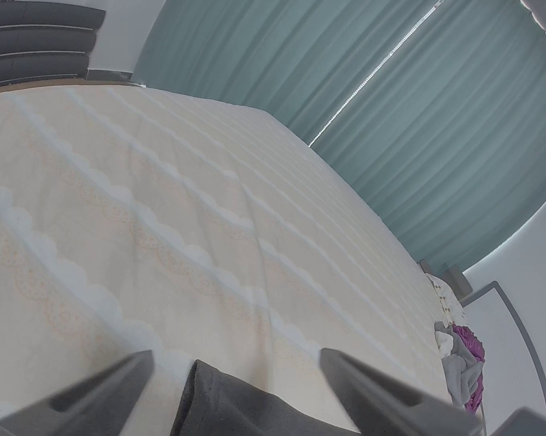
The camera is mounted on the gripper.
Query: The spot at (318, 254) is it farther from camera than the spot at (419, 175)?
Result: No
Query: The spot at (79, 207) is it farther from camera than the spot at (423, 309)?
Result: No
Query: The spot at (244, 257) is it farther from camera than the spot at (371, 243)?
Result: No
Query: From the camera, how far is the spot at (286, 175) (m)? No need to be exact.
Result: ~0.46 m
